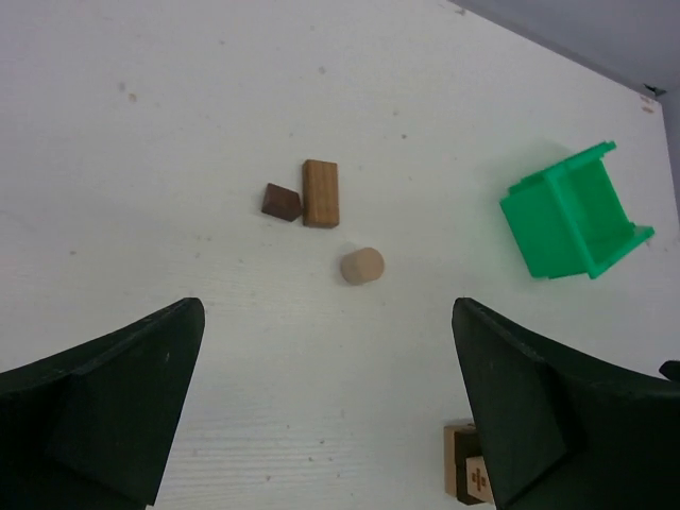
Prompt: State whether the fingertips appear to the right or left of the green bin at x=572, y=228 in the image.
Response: left

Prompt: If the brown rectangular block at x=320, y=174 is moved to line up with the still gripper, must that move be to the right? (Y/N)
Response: Y

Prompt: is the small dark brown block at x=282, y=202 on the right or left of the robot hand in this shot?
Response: left

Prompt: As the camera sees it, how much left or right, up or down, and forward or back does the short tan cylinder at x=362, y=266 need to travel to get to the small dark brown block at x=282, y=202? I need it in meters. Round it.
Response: left 0.07, up 0.05 and back 0.01

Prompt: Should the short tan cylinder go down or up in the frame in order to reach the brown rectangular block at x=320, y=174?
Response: up

